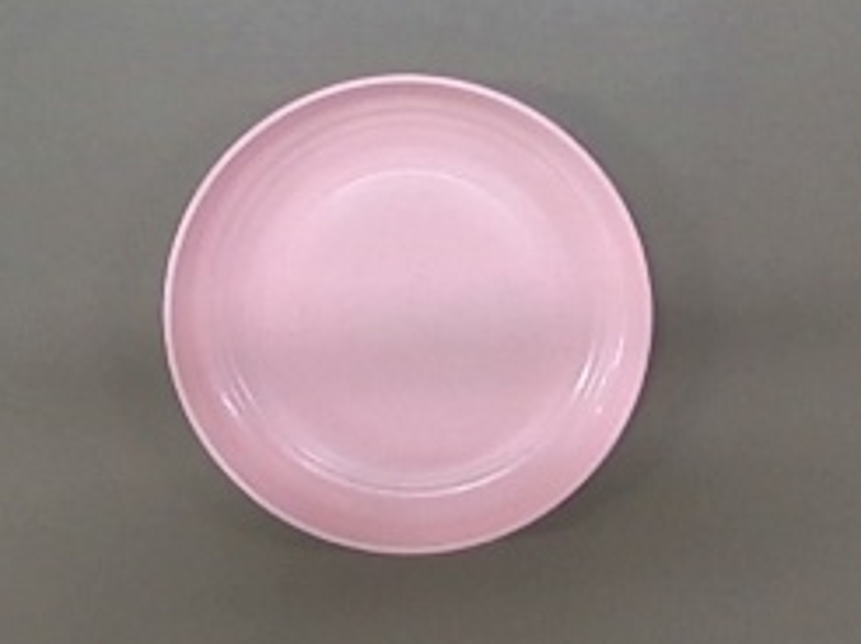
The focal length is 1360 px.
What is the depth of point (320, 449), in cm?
57.8
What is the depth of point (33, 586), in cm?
59.6
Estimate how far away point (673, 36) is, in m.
0.562
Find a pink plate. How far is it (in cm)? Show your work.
Pixel: (411, 271)
Edge pixels: (166, 315), (649, 315)
Apparent size = 649 − 166 = 483 px
Actual size ≈ 19.8 cm
Depth = focal length × actual size ÷ apparent size = 1360 × 19.8 ÷ 483 = 55.8 cm
